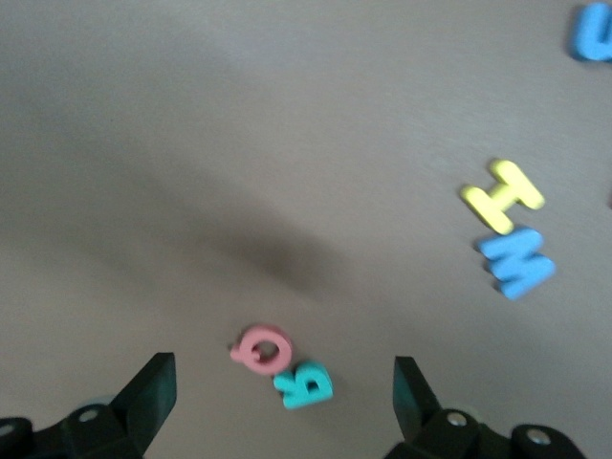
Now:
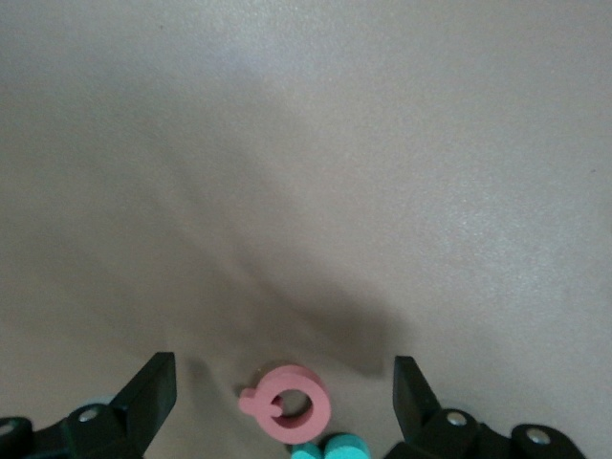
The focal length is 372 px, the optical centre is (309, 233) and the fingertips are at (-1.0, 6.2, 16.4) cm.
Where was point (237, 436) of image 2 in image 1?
[232, 374]
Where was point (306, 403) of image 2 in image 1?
[275, 347]
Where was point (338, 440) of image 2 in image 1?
[302, 366]
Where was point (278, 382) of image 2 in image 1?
[254, 338]
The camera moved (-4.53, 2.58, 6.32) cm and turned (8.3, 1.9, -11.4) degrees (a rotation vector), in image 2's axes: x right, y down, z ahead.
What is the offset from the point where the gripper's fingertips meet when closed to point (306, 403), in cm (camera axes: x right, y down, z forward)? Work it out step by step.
Same point in image 1: (275, 347)
Lens distortion: small
Without the rotation = (275, 347) rotated by (-8.3, -1.9, 11.4) degrees = (232, 398)
Shift in x = 232 - 306 = -74 px
Pixels from centre = 232 - 309 = -77 px
Depth = (focal length * move right - pixels from centre * move ahead) / shift = (372 * (-4.53) - (-77) * 6.32) / (-74) = (-1685.16 - (-486.64)) / (-74) = -1198.52 / (-74) = 16.2 cm
Right of the camera = (x - centre x) * depth / focal length = (306 - 309) * 16.2 / 372 = -0.1 cm
Down from the camera = (y - centre y) * depth / focal length = (403 - 233) * 16.2 / 372 = 7.4 cm
From the fingertips = (right, down, depth) - fingertips = (-0.1, 7.4, 16.2) - (-1.0, 6.2, 16.4) = (0.9, 1.2, -0.2) cm
Is that point where the fingertips would close? maybe
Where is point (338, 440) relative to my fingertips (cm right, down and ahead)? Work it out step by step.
Same point in image 1: (302, 366)
Lens distortion: small
Without the rotation = (302, 366) rotated by (-8.3, -1.9, 11.4) degrees = (255, 425)
Shift in x = 255 - 338 = -83 px
Pixels from centre = 255 - 309 = -54 px
Depth = (focal length * move right - pixels from centre * move ahead) / shift = (372 * (-4.53) - (-54) * 6.32) / (-83) = (-1685.16 - (-341.28)) / (-83) = -1343.88 / (-83) = 16.2 cm
Right of the camera = (x - centre x) * depth / focal length = (338 - 309) * 16.2 / 372 = 1.3 cm
Down from the camera = (y - centre y) * depth / focal length = (440 - 233) * 16.2 / 372 = 9.0 cm
From the fingertips = (right, down, depth) - fingertips = (1.3, 9.0, 16.2) - (-1.0, 6.2, 16.4) = (2.3, 2.8, -0.2) cm
Is that point where the fingertips would close? no
